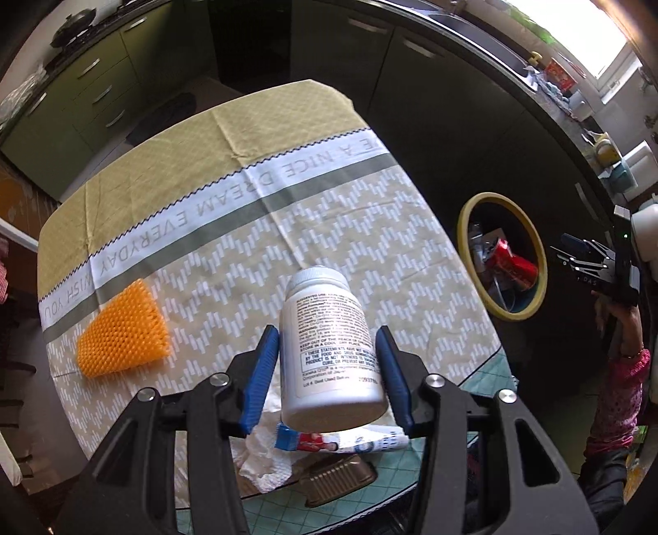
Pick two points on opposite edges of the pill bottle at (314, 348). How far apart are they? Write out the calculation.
Actual size: about 3.9 cm
Edges: (280, 350), (373, 347)
Apparent size = sqrt((373 - 280)^2 + (350 - 347)^2) = 93 px
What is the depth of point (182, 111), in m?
1.165
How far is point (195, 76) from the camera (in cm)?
117.5
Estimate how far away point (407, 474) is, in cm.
20.5
